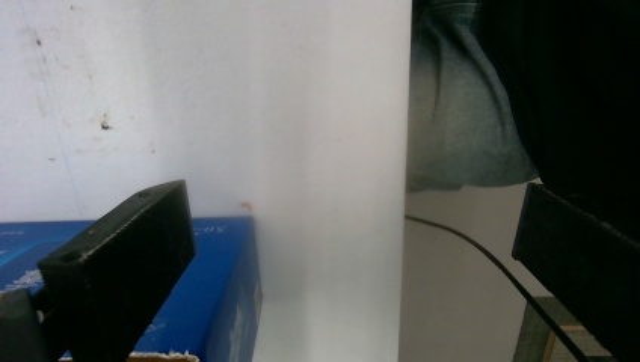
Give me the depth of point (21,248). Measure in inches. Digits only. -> 9.7
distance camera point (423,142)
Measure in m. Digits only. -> 0.374
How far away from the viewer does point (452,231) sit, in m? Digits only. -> 1.044
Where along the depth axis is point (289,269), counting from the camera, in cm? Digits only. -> 32.4
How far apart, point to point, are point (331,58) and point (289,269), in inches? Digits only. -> 7.9
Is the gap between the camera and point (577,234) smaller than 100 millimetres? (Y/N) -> Y
